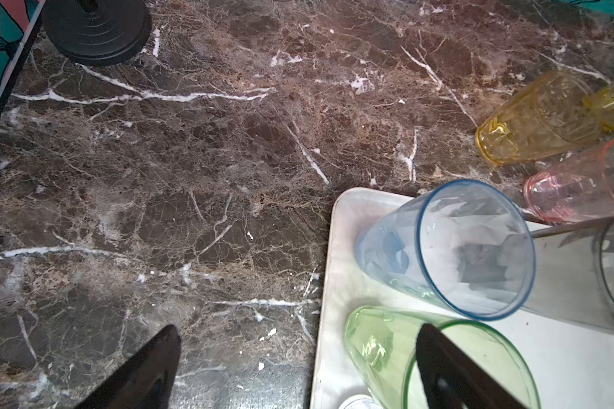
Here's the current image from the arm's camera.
How far laterally do the gripper fingers have to travel to be aligned with the tray near column 333, row 287 in millimeters?

40 to the right

In gripper-forward terms, how far away is the tray near column 333, row 287 from the tips in millimeters?

143

